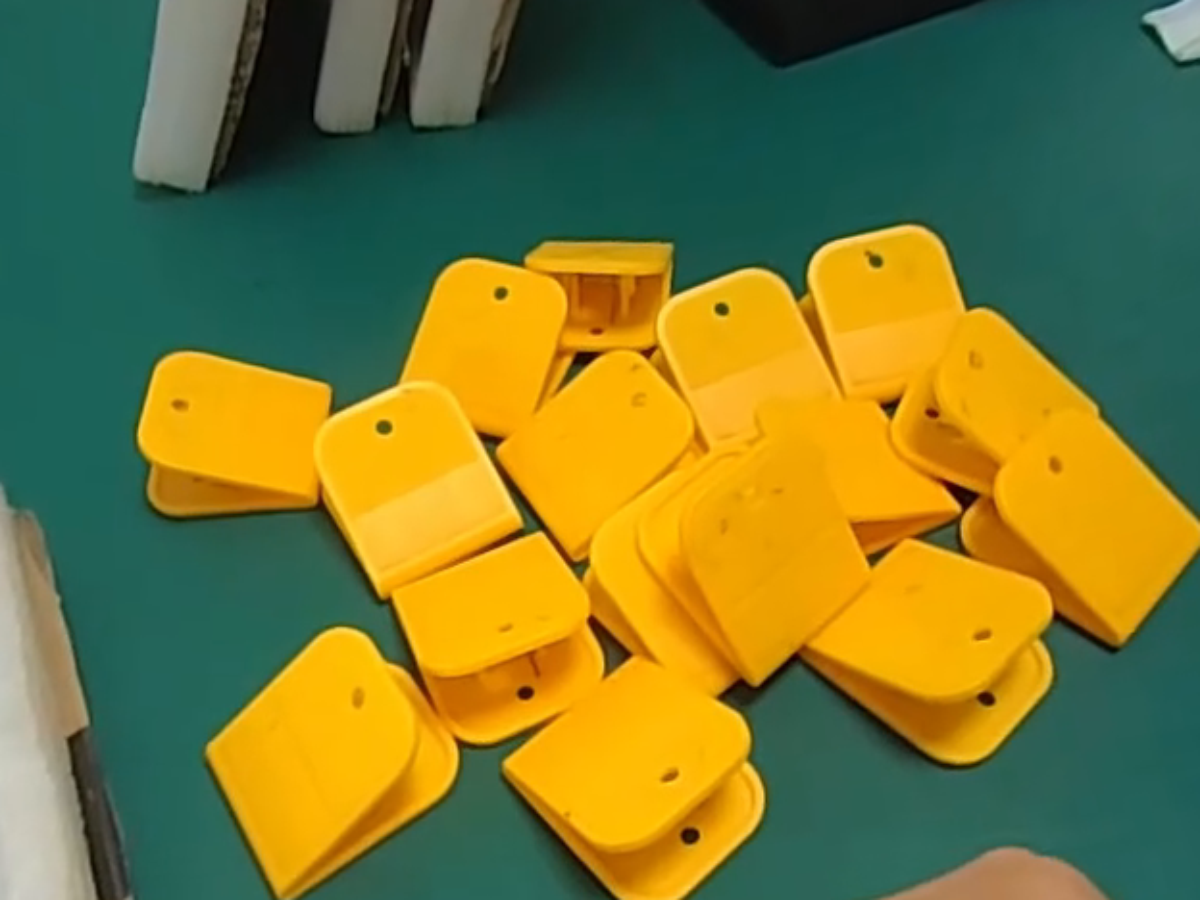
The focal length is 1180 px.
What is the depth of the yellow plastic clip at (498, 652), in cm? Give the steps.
Endpoints: (418, 672), (589, 600)
Real size ≈ 5.0 cm
Apparent size = √((589 - 418)² + (672 - 600)²) = 186 px
Distance from the camera = focal length × real size / apparent size = 1180 × 5.0 / 186 = 31.7 cm
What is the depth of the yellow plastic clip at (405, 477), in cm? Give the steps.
Endpoints: (366, 400), (452, 564)
Real size ≈ 5.5 cm
Apparent size = √((452 - 366)² + (564 - 400)²) = 185 px
Distance from the camera = focal length × real size / apparent size = 1180 × 5.5 / 185 = 35.1 cm
